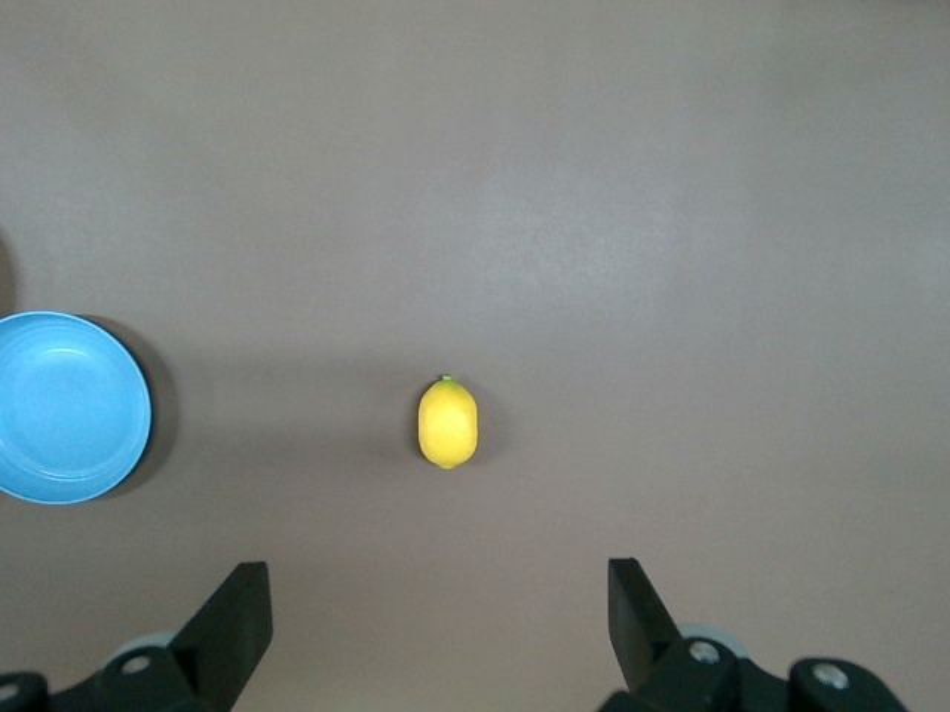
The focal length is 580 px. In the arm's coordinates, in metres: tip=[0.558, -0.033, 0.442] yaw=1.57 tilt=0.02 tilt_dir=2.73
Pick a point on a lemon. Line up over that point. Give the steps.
Lemon: pixel (447, 407)
Spot straight below the gripper: (461, 373)
Gap right in the picture ≈ -0.012 m
Gap up in the picture ≈ -0.024 m
Picture right, in the arm's axes = (cos(yaw), sin(yaw)) = (cos(1.57), sin(1.57)) = (0.001, 1.000)
Picture up, in the arm's axes = (-sin(yaw), cos(yaw)) = (-1.000, 0.001)
Move = gap right × picture right + gap up × picture up = -0.012 × (0.001, 1.000) + (-0.024) × (-1.000, 0.001) = (0.024, -0.012) m
New position = tip + move = (0.558, -0.033) + (0.024, -0.012) = (0.582, -0.045) m
Length of the move = √(0.024² + (-0.012)²) = 0.027 m
Lined up to begin with (within 0.02 m)? 0.027 ≥ 0.02, so no
